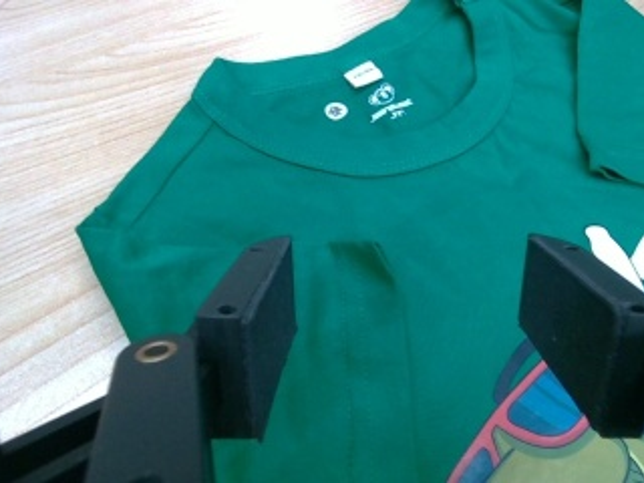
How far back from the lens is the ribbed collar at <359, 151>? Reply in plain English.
The estimated depth of the ribbed collar at <359, 151> from the camera is 18.4 cm.
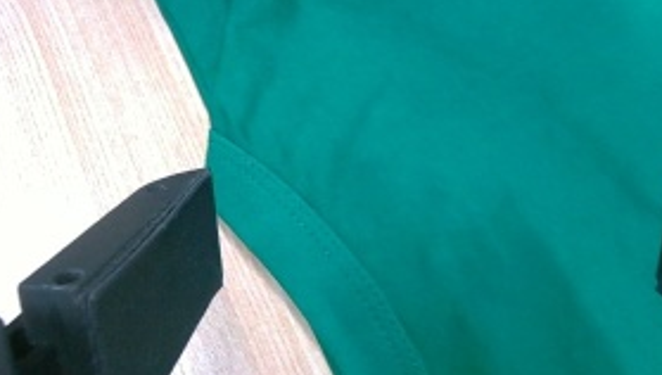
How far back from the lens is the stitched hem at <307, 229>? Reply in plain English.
The estimated depth of the stitched hem at <307, 229> from the camera is 15.0 cm.
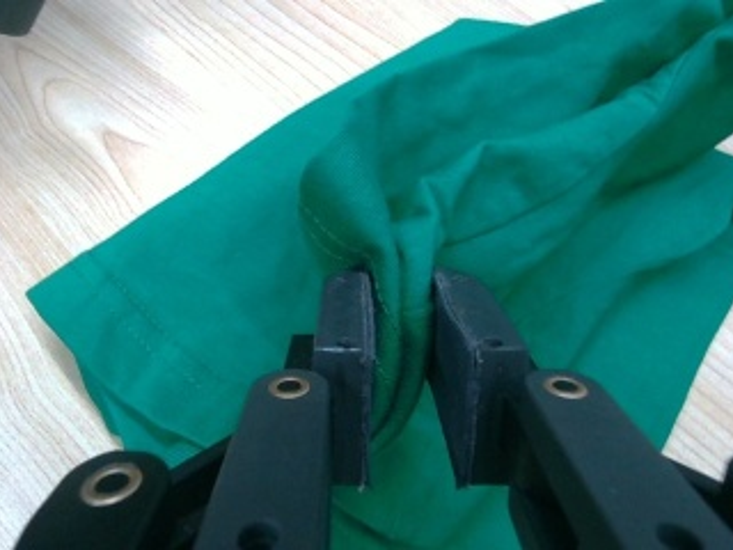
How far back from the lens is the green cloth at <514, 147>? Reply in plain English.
The estimated depth of the green cloth at <514, 147> from the camera is 16.0 cm.
